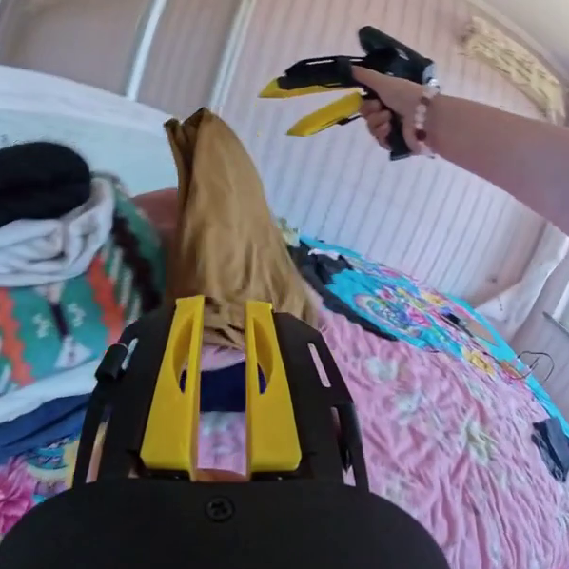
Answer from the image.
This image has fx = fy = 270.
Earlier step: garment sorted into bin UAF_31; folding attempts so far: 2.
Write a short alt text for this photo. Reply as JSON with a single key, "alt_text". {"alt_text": "Two black and yellow hand-held grippers above a bed with a pink floral cover, a brown garment and piles of folded fabric"}
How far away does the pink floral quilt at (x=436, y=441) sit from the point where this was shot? It's roughly 51.5 centimetres from the lens.
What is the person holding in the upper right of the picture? A black and yellow gripper
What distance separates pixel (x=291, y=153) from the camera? 175.8 centimetres from the camera.
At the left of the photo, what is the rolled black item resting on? The black item is resting on top of a folded white or light grey piece of fabric.
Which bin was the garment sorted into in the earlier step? Bin UAF_31
